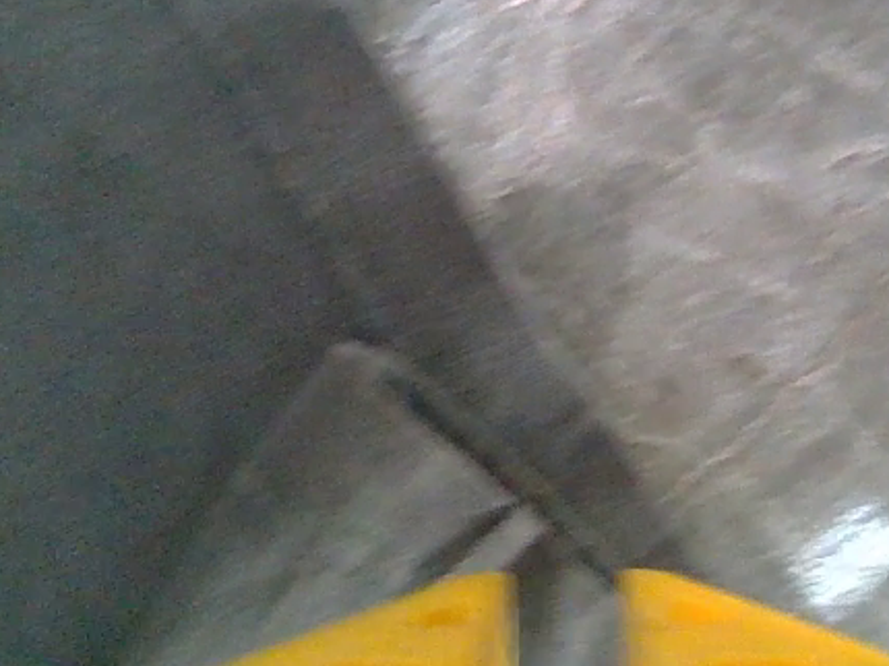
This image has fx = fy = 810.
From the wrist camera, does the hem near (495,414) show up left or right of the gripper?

Left for the hem near (495,414).

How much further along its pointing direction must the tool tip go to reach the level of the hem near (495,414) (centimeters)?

4 centimeters from the fingertips.

